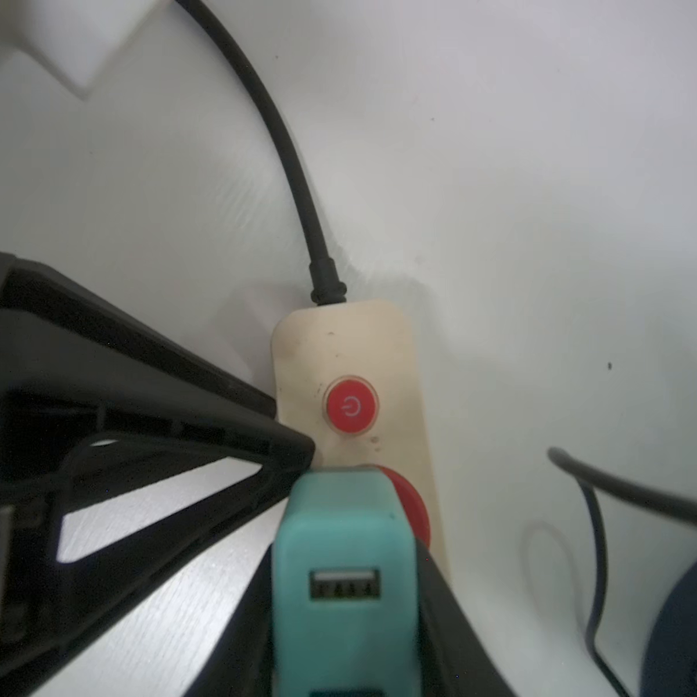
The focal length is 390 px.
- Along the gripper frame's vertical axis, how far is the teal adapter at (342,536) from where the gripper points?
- up: 25 millimeters
